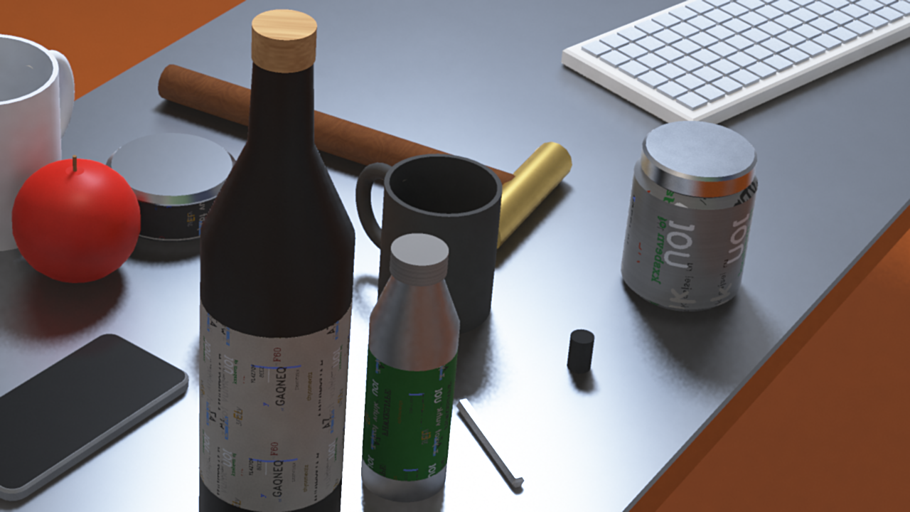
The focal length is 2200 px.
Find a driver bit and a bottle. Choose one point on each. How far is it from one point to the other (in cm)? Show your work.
Driver bit: at (490, 443), depth ≈ 123.8 cm
Bottle: at (410, 375), depth ≈ 115.3 cm
Difference across the image ≈ 6.1 cm
Depth difference = 123.8 − 115.3 = 8.5 cm
Straight-line distance = √(difference across the image² + depth difference²) = √(6.1² + 8.5²) = 10.5 cm
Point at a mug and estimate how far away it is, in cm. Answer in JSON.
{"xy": [29, 117], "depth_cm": 133.6}
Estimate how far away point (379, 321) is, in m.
1.15
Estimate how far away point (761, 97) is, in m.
1.59
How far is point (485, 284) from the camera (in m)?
1.33
